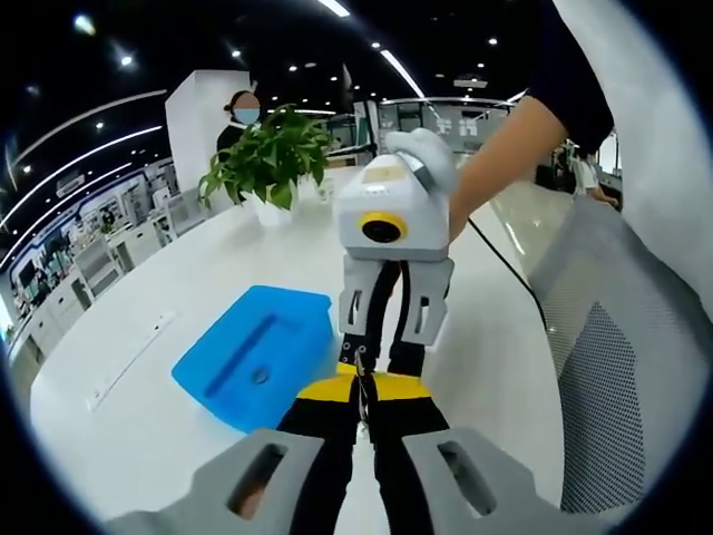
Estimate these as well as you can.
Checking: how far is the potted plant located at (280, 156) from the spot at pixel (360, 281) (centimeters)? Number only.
46.4
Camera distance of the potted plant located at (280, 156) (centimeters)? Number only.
49.6
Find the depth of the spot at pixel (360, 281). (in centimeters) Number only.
17.8
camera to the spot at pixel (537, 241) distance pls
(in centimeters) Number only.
206.7
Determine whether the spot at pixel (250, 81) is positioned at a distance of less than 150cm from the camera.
No.
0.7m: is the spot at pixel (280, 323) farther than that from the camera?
No.
